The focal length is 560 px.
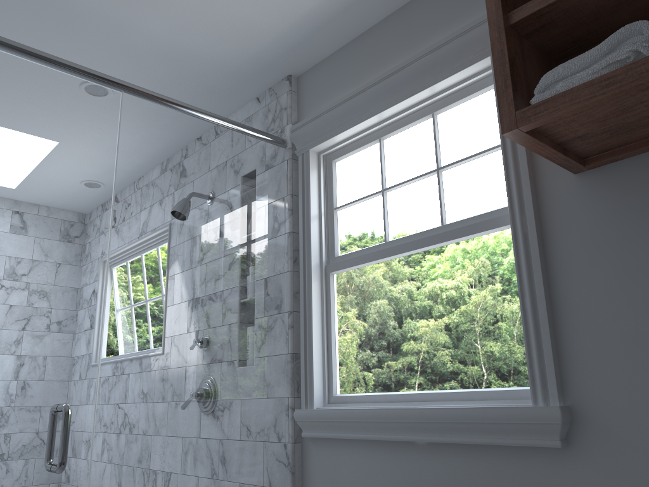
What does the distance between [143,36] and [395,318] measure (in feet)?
41.6

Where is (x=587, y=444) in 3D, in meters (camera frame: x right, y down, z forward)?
(0.62, 0.48, 1.33)

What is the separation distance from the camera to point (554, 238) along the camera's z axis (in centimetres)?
148

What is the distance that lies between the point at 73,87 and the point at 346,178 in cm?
339

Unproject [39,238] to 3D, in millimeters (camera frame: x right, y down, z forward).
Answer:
(-3142, -59, 6198)

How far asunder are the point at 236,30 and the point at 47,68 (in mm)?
4332

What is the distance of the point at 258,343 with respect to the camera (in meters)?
5.27

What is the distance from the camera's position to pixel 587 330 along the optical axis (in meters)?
1.38

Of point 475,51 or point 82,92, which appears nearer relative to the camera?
point 475,51

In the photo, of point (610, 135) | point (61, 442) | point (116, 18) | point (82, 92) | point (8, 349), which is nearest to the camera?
point (610, 135)

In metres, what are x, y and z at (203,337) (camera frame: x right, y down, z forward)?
(-1.14, 0.88, 5.27)

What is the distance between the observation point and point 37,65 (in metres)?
5.58

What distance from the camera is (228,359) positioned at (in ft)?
16.8

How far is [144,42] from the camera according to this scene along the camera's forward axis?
224cm

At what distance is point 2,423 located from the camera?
5.00 meters

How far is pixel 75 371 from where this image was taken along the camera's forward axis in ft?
18.5

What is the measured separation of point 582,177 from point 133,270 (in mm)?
5424

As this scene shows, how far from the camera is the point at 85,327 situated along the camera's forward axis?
5.86 m

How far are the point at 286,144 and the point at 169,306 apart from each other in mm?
3581

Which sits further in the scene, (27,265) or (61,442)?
(27,265)

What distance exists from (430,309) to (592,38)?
1313cm

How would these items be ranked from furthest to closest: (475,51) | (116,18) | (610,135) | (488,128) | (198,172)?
(198,172), (488,128), (116,18), (475,51), (610,135)

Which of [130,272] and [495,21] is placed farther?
[130,272]
